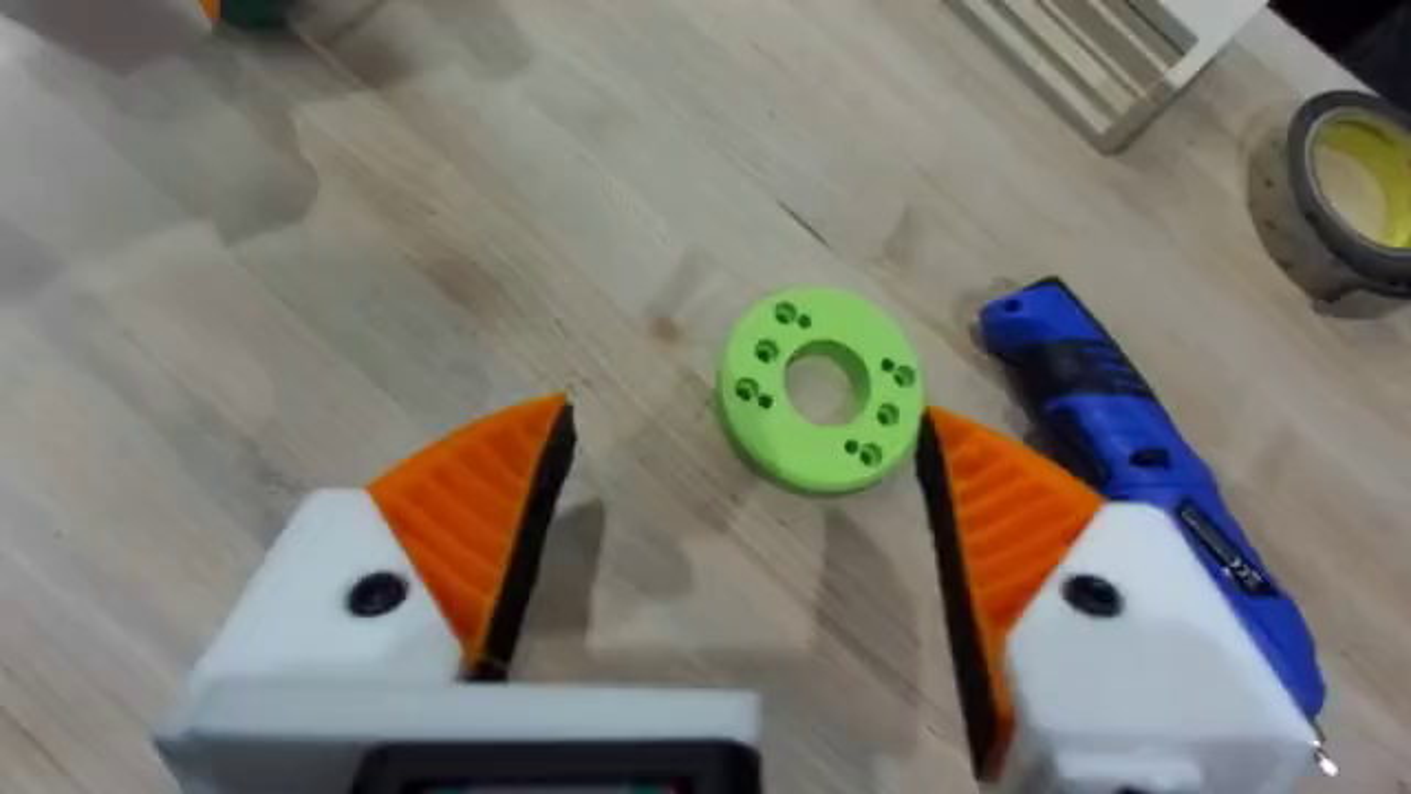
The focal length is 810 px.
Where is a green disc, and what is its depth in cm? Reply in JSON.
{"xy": [825, 459], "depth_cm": 32.4}
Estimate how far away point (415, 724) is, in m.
0.116
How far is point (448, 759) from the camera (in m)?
0.110
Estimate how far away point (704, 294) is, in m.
0.356
